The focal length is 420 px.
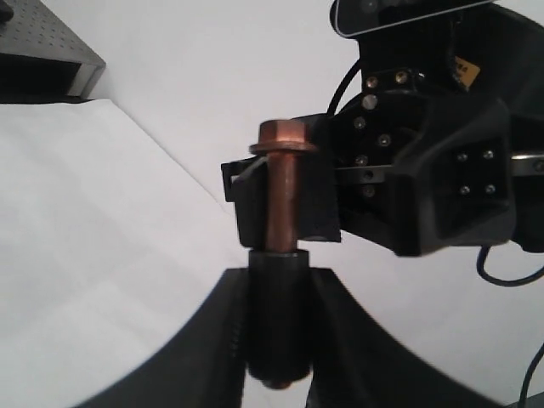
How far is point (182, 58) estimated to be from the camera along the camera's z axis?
0.73 metres

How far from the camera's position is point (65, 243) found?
472 mm

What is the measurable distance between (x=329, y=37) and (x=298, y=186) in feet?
1.89

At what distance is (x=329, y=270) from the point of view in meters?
0.11

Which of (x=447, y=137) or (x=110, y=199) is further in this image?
(x=110, y=199)

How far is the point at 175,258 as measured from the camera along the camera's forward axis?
57.7 centimetres

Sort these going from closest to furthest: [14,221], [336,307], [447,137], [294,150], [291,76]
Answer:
[336,307], [294,150], [447,137], [14,221], [291,76]

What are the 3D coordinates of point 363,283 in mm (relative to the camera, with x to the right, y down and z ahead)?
(158, 170, 731)

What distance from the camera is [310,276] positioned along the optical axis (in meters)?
0.11

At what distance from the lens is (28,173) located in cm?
51.4

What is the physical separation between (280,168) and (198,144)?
659mm

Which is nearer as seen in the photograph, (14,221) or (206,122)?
(14,221)

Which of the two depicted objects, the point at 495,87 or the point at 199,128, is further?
the point at 199,128

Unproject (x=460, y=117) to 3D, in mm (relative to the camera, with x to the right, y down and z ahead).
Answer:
(63, -23, 142)

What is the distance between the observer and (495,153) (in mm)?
139

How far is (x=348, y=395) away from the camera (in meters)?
0.07

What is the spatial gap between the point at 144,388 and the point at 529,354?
776 mm

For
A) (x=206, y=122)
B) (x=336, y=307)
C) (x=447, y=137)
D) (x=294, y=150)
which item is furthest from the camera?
(x=206, y=122)

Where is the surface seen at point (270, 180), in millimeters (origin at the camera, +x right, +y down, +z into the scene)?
(-1, -1, 115)

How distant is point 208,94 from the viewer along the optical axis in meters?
0.73

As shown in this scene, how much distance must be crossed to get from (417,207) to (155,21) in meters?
0.71

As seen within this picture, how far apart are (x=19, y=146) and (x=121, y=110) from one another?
271 mm

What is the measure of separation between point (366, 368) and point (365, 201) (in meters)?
0.11
